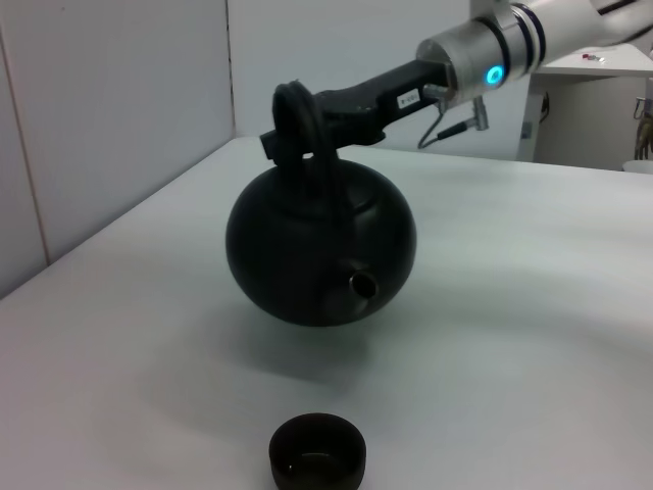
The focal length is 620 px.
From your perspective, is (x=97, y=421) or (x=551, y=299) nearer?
(x=97, y=421)

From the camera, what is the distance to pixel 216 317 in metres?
0.49

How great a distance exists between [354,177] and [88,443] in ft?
0.74

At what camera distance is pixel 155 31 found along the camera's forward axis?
680 mm

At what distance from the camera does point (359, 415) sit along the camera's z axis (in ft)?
1.28

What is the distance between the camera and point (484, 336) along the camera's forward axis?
466mm

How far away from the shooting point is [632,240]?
1.983ft

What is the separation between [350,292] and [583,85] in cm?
155.6

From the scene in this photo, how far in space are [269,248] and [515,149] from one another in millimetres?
534

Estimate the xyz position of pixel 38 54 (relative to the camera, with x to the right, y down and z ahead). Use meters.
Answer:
(-0.234, -0.161, 0.523)

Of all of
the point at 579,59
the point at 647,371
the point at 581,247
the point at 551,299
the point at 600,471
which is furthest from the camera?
the point at 579,59

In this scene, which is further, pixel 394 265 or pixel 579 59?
pixel 579 59

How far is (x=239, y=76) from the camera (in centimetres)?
86.8

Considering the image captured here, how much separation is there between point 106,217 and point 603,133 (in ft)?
5.00

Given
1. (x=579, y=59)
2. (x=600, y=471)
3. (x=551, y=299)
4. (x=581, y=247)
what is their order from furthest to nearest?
(x=579, y=59) > (x=581, y=247) > (x=551, y=299) > (x=600, y=471)

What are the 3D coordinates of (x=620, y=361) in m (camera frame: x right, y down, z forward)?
(0.211, 0.080, 0.439)

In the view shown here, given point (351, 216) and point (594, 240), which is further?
point (594, 240)

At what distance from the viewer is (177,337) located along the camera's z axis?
46.5cm

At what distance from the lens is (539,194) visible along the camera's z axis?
708mm

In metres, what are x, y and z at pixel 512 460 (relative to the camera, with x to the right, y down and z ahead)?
(0.110, 0.122, 0.359)

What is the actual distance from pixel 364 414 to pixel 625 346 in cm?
20.6

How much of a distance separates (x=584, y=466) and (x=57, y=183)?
47.5 cm

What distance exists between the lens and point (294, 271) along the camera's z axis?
372 millimetres
